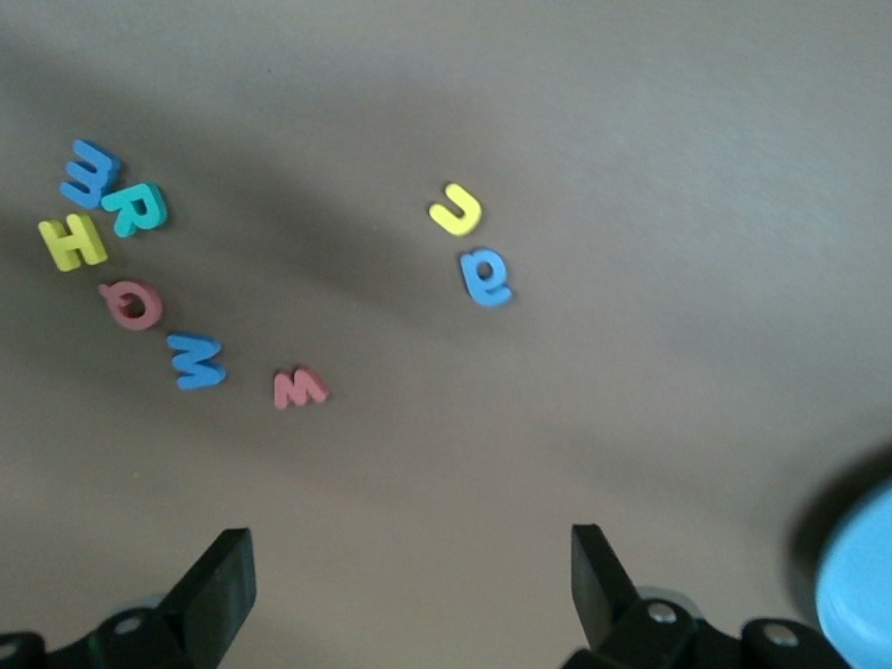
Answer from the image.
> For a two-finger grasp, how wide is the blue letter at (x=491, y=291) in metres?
0.025 m
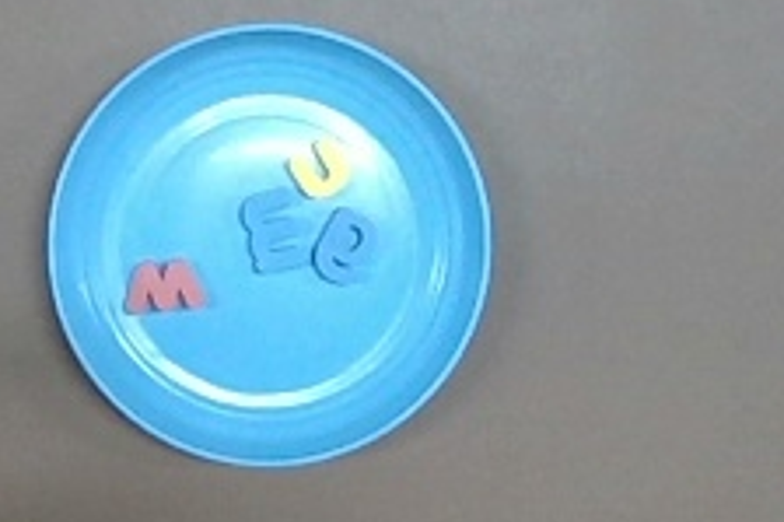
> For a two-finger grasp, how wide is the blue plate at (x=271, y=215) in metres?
0.195 m
